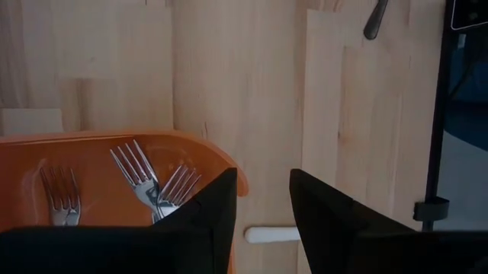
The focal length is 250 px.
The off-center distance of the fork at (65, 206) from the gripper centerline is 170 millimetres to the left.
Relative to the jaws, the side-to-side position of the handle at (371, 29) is 136 millimetres to the right.
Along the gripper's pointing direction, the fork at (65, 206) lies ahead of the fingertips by 85 millimetres.
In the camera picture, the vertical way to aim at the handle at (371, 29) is up.
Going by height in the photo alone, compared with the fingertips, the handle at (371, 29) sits higher.
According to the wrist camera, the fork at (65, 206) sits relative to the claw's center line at 74 millimetres down.
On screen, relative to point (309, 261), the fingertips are higher.
